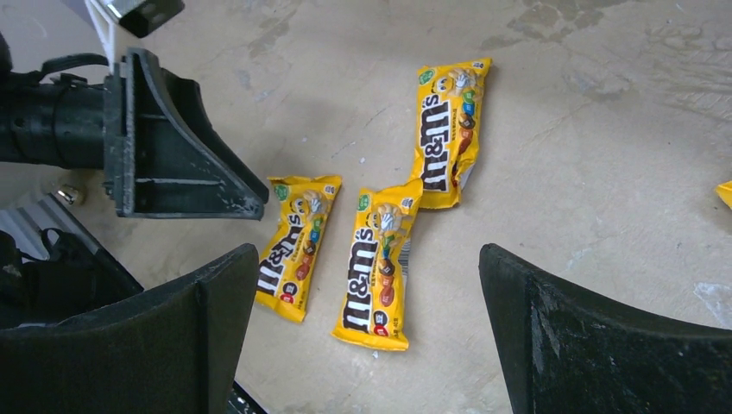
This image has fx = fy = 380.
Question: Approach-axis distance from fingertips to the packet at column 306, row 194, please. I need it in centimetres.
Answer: 13.2 cm

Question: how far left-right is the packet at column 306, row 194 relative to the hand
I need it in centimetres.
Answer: 5.6 cm to the left

